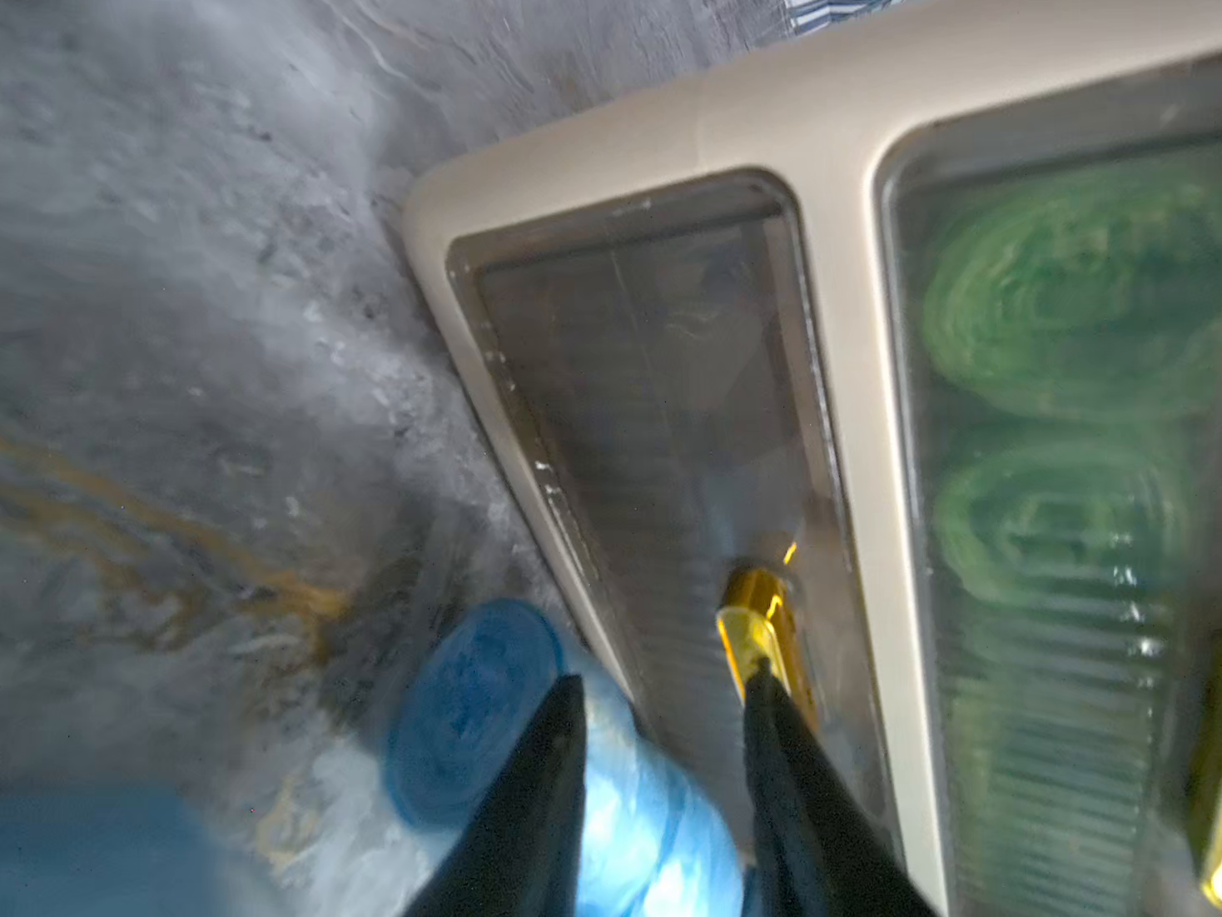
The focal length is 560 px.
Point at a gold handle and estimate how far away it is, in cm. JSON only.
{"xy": [756, 620], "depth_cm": 9.9}
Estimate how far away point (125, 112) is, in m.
0.074
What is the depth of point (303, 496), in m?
0.093
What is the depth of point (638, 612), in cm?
12.7
